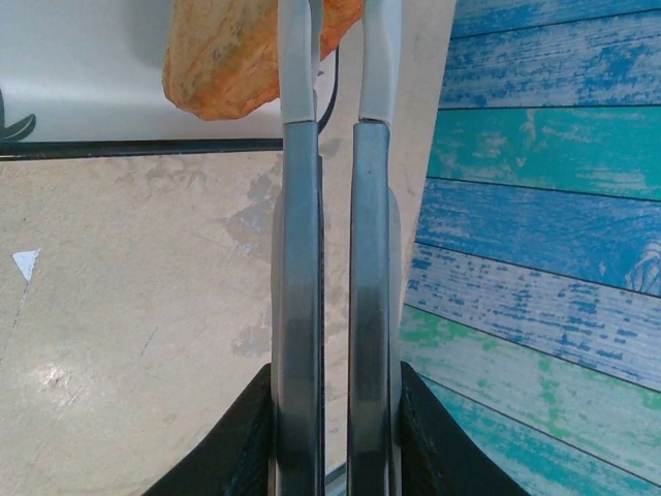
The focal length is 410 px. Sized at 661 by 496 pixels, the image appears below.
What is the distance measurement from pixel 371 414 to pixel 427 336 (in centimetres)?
44.2

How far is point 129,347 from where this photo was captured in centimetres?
21.9

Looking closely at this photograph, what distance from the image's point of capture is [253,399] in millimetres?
74

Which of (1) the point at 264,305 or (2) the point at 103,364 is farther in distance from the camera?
(1) the point at 264,305

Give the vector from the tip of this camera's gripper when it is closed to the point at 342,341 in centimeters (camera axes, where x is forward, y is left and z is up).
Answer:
(27.5, -0.9, -5.5)

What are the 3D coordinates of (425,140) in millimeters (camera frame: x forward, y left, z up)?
(405, -94, 106)

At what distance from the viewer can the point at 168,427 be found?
249 mm

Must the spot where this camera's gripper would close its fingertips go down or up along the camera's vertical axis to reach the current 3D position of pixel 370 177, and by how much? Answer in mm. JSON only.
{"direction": "up", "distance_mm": 46}

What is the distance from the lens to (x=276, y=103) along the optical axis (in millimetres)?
252

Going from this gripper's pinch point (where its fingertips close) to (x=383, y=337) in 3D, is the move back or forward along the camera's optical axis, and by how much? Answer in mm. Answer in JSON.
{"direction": "back", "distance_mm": 20}

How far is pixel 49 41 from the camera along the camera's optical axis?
0.535ft

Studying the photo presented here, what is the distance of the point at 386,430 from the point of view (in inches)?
2.93

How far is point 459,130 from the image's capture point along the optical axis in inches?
18.21

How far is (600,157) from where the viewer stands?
373 mm

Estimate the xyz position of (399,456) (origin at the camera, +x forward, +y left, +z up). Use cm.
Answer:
(7.6, -1.3, -4.0)

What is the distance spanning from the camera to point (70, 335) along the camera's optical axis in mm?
195

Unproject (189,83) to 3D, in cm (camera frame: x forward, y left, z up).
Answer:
(15.0, 5.3, 6.1)

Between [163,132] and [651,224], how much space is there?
1.295 feet

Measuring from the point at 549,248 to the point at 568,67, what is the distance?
177 mm

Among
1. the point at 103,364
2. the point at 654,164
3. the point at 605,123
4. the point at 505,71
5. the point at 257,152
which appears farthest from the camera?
the point at 505,71

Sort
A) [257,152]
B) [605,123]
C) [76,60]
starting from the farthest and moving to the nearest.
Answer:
1. [605,123]
2. [257,152]
3. [76,60]

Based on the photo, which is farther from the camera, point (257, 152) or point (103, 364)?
point (257, 152)

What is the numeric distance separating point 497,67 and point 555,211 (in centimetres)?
16.7

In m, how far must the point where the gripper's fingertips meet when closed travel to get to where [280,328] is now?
0.028

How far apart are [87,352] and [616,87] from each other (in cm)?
46.1

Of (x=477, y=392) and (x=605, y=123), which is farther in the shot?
(x=477, y=392)

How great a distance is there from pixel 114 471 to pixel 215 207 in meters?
0.161
